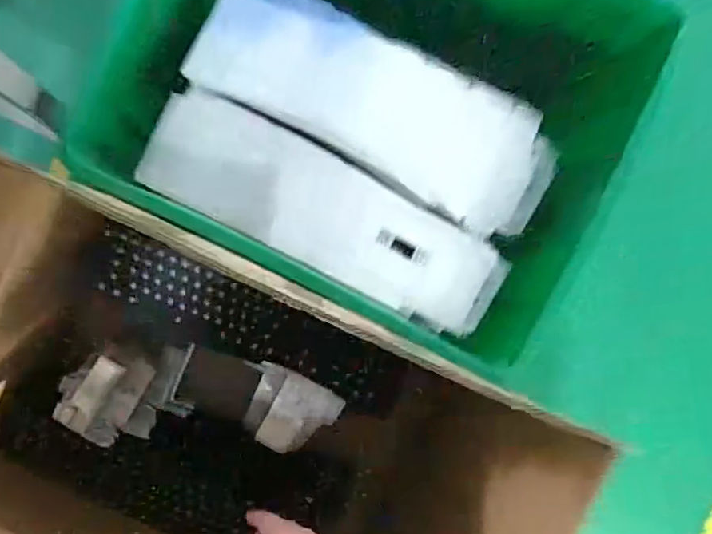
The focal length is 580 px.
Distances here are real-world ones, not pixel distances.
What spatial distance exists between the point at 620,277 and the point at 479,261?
0.16 metres

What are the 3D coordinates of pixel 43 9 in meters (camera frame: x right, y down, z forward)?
(-0.351, -0.291, 0.630)

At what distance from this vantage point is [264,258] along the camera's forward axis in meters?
0.68

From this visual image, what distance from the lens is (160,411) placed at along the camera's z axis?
0.82 m

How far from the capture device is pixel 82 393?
750 millimetres

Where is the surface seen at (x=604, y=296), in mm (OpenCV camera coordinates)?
(281, 36, 706)

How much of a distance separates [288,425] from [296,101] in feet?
1.37

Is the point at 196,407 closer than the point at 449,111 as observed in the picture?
No

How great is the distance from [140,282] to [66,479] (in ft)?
0.93

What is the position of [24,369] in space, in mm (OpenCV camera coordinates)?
(-430, 132, 697)

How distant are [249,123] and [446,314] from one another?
350 mm

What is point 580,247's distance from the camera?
72.4 centimetres

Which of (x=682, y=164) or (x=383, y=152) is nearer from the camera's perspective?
(x=383, y=152)

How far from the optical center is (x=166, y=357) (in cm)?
82.9

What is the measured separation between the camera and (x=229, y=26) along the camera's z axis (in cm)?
72.8

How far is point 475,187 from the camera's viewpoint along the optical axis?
0.76 m

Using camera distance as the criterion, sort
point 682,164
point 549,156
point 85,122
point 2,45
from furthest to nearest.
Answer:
point 682,164
point 549,156
point 85,122
point 2,45

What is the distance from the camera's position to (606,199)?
72.5cm

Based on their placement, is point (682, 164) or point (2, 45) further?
point (682, 164)

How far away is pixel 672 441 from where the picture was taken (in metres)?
0.62

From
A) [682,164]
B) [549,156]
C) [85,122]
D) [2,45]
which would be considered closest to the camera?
[2,45]

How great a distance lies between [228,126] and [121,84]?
142mm

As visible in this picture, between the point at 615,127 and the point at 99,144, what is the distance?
2.074 feet
